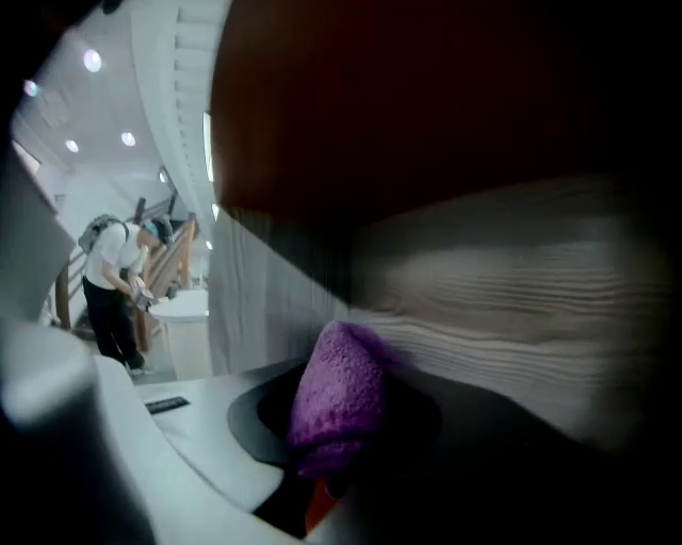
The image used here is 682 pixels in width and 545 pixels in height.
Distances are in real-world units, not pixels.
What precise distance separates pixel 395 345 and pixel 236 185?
0.565 ft

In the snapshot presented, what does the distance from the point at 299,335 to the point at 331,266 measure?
2.93 inches

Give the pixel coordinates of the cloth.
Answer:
[339, 400]

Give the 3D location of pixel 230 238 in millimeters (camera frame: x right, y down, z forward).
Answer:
(-86, -24, 109)

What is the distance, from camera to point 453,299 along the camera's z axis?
9.4 centimetres

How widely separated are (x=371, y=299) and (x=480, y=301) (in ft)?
0.301

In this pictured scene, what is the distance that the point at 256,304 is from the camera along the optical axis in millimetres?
119

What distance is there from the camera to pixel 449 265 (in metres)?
0.098

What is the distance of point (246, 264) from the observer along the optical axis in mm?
116

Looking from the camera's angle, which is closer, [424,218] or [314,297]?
[424,218]

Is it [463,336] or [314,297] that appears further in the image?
[314,297]

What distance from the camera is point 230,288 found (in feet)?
0.356

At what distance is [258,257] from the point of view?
0.122m

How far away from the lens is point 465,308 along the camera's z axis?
87 millimetres

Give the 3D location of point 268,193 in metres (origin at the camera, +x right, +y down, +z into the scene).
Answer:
(-0.052, -0.055, 0.102)

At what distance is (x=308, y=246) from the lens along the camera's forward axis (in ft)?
0.491

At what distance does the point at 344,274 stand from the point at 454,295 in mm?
108
